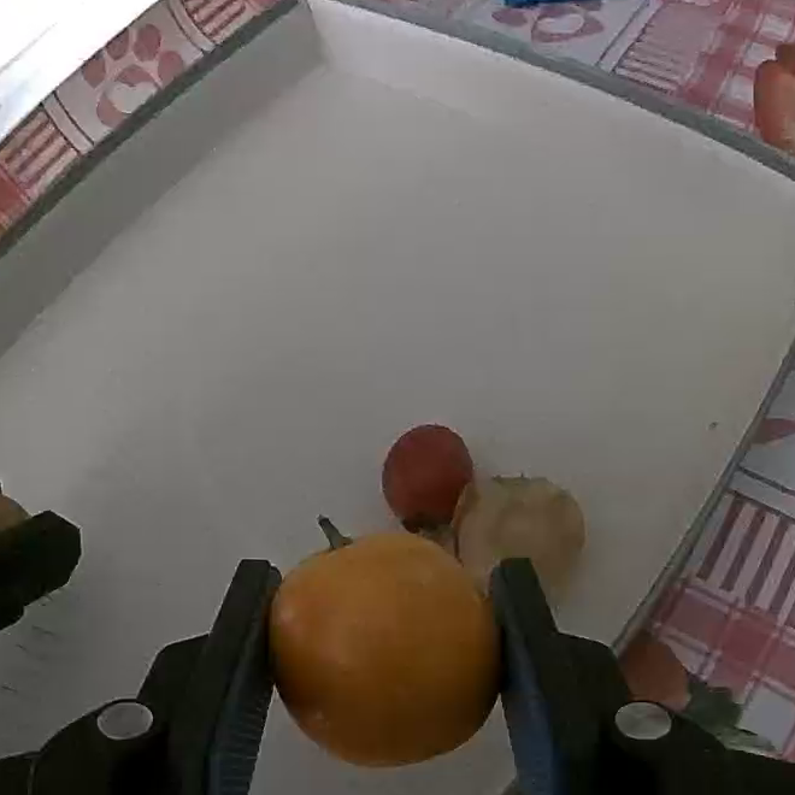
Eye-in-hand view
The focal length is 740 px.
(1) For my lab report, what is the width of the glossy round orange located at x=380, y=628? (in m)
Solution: 0.031 m.
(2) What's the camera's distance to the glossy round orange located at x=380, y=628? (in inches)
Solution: 3.7 in.
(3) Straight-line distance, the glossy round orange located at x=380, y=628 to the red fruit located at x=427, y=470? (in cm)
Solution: 7.1 cm.
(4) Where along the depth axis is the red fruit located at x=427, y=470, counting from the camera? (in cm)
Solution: 16.2 cm.
